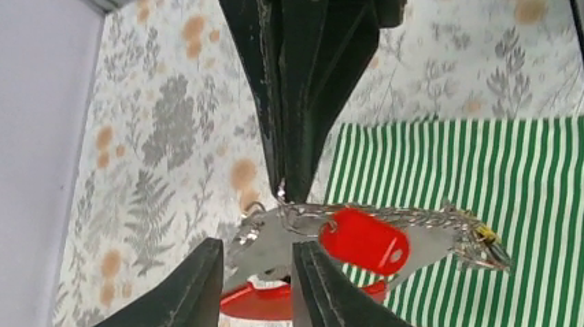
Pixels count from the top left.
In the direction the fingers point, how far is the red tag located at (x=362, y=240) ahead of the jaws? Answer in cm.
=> 4.1
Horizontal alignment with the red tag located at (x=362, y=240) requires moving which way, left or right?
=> right
